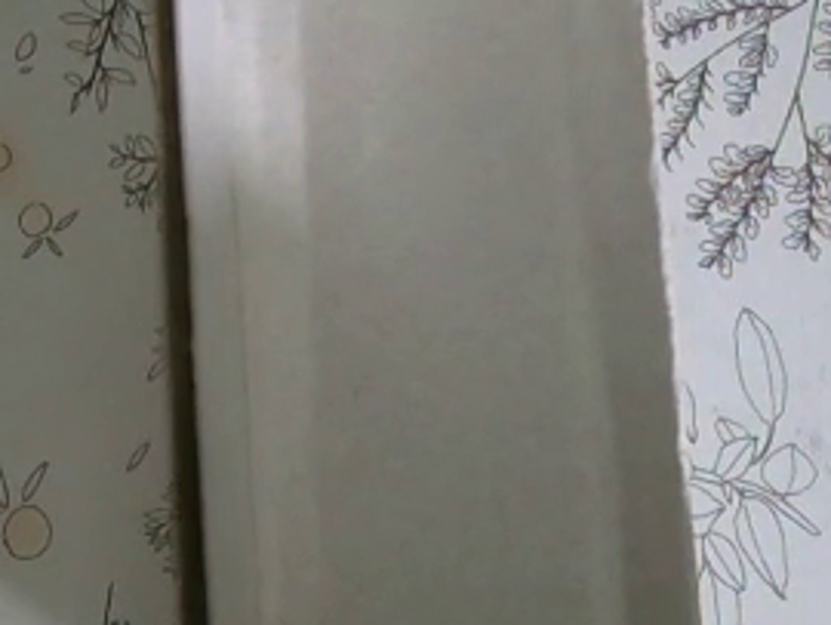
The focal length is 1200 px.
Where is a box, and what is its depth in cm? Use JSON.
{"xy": [407, 340], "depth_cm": 6.5}
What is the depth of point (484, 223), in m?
0.067
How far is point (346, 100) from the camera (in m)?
0.067
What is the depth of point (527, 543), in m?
0.065
